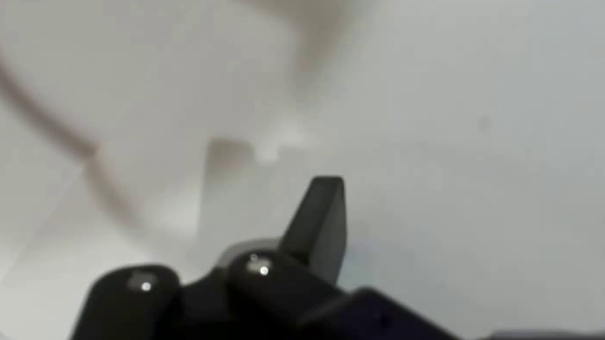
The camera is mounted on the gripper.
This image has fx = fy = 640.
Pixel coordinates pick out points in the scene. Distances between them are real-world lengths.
(1) Point (x=88, y=137) to point (x=281, y=264), how far?
Solution: Around 14.2cm.
(2) Work out whether point (x=45, y=68) or point (x=130, y=323) is the more distant one.
Solution: I think point (x=45, y=68).
(3) How far into the scene is point (x=84, y=16), counting from the camera?
Solution: Approximately 24.0cm.
(4) Along the viewing direction, how far away is point (x=281, y=264)?
Solution: I'd estimate 11.5cm.
(5) Could you tell me how far apart point (x=111, y=68) and point (x=84, y=16) really are?
Solution: They're about 2.1cm apart.
